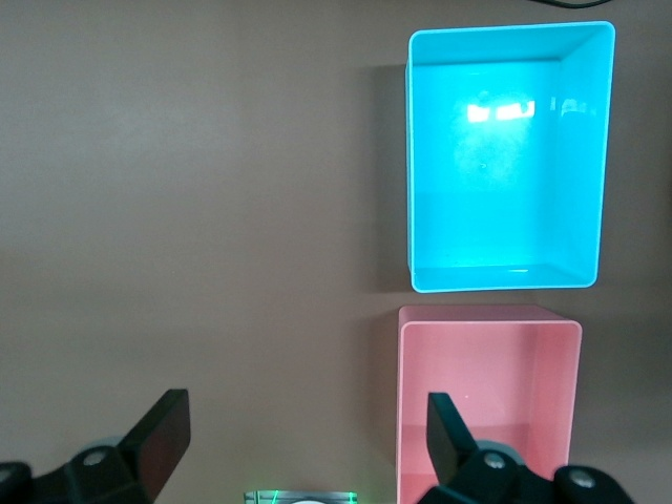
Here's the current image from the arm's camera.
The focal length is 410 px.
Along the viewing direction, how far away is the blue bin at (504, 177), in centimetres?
60.2 centimetres.
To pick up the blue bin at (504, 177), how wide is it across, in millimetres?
That'd be about 247 millimetres.
